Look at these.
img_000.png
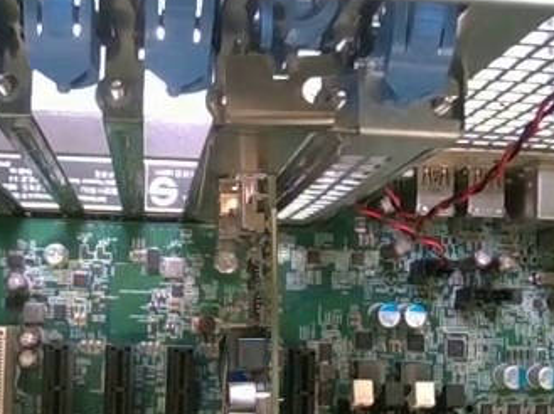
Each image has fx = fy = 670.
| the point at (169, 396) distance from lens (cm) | 21.6 |
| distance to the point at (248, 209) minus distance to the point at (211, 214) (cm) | -5.1 |
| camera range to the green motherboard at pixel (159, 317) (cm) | 22.2 |
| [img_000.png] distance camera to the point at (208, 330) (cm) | 22.3 |
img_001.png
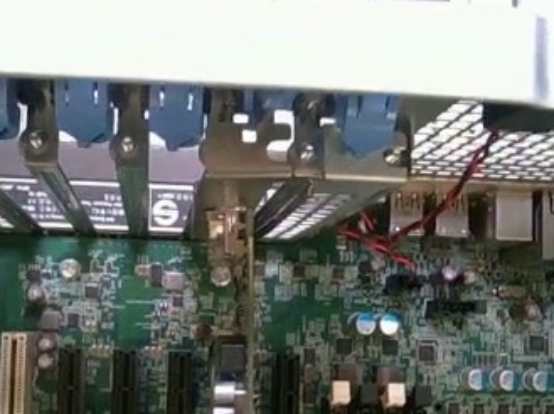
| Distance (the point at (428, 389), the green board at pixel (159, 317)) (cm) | 10.5 |
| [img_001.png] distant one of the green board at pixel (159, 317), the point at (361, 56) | green board at pixel (159, 317) |
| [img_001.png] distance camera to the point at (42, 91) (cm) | 14.4 |
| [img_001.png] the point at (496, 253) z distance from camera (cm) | 27.9 |
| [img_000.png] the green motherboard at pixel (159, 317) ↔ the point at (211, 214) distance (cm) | 4.0 |
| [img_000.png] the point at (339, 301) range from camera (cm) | 23.5 |
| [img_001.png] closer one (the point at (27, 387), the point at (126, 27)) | point at (126, 27) |
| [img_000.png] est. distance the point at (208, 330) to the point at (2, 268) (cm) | 7.3 |
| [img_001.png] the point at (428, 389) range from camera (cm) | 24.8 |
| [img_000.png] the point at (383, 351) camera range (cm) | 23.5 |
